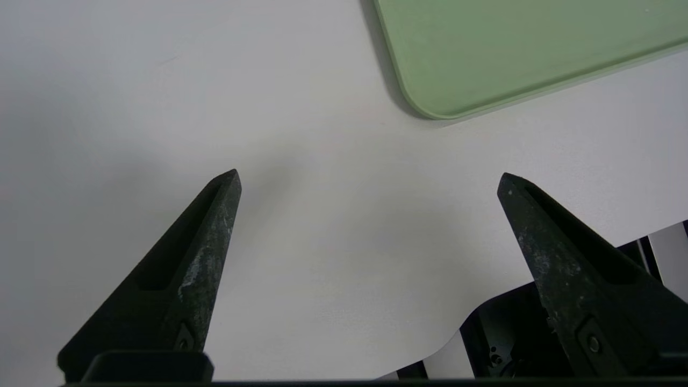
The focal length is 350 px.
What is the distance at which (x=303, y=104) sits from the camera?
245 millimetres

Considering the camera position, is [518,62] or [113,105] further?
[518,62]

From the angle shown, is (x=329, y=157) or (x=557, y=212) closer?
(x=557, y=212)

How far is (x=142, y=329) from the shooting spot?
0.066m

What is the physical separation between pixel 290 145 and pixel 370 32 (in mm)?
101

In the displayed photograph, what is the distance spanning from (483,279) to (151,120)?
26.5 centimetres

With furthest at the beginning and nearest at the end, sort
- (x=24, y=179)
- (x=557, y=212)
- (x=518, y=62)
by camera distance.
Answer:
(x=518, y=62) → (x=24, y=179) → (x=557, y=212)

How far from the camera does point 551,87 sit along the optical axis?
26.8 cm

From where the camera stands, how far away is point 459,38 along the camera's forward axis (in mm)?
260

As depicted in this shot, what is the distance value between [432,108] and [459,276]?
0.419ft

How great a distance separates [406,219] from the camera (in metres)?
0.256

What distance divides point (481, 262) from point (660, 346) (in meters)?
0.210

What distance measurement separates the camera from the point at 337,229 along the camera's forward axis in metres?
0.249

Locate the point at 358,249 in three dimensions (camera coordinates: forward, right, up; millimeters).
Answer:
(251, 11, -39)

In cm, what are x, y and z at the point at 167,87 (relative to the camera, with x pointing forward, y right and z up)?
(23.1, -11.8, 7.2)

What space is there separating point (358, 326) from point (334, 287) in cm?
3.4

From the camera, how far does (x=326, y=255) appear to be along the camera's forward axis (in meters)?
0.248

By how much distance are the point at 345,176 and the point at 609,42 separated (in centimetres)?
24.3

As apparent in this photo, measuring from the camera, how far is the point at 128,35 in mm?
227

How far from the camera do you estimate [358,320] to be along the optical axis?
0.251 metres

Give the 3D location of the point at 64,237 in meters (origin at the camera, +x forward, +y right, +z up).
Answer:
(0.222, -0.181, -0.027)

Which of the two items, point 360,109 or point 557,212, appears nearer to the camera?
point 557,212

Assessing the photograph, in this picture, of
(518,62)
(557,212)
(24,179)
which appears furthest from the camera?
(518,62)
